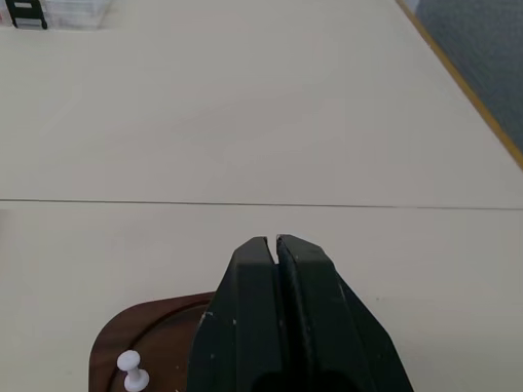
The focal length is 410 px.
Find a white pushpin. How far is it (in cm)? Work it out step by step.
Pixel: (137, 380)
Endpoints: (126, 351), (139, 391)
Size in the image = sqrt((139 - 126)^2 + (391 - 351)^2) = 42 px
True size ≈ 1.4 cm
Distance = focal length * true size / size in the image = 410 * 1.4 / 42 = 13.7 cm
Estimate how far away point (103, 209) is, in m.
0.210
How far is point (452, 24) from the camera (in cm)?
54.1
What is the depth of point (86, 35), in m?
0.339
